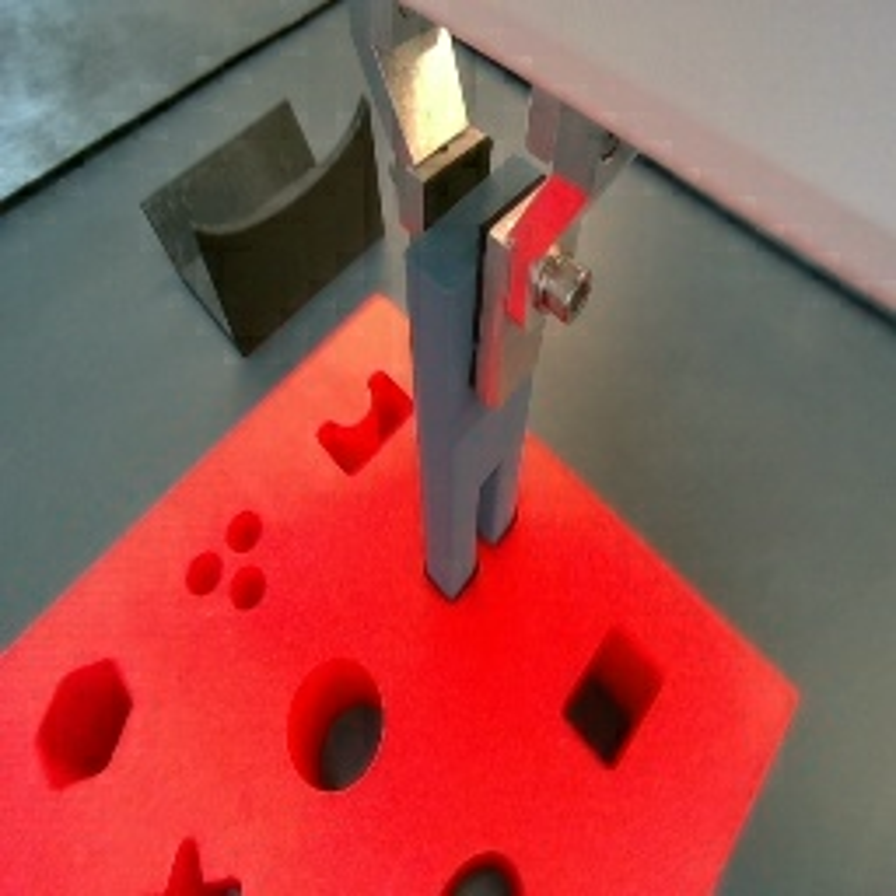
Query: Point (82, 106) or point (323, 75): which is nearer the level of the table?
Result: point (323, 75)
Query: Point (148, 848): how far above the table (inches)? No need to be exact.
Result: 2 in
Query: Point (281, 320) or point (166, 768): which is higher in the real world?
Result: point (166, 768)
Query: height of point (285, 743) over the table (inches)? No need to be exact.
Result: 2 in
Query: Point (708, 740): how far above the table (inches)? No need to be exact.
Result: 2 in
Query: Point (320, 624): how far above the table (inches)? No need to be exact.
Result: 2 in
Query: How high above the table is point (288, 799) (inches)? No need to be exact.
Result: 2 in
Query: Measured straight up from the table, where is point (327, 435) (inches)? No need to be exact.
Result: 2 in
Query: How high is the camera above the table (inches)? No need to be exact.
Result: 10 in
